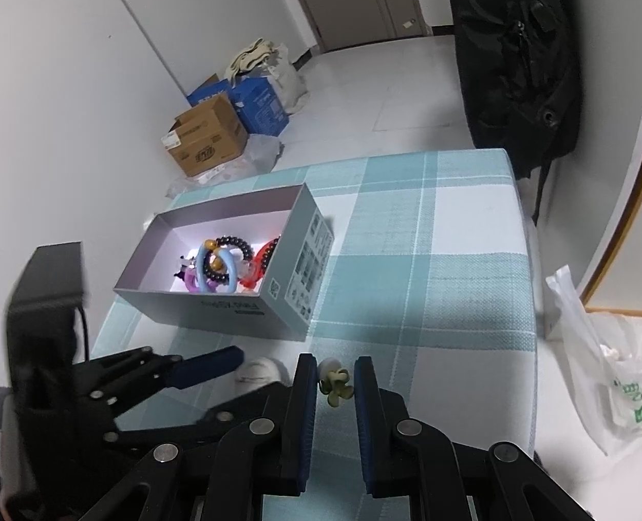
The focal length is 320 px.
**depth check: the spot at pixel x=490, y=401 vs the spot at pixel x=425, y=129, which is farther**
spot at pixel x=425, y=129

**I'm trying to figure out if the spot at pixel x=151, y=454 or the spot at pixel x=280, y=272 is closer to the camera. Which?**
spot at pixel x=151, y=454

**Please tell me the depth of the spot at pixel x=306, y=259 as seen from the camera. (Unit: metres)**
0.223

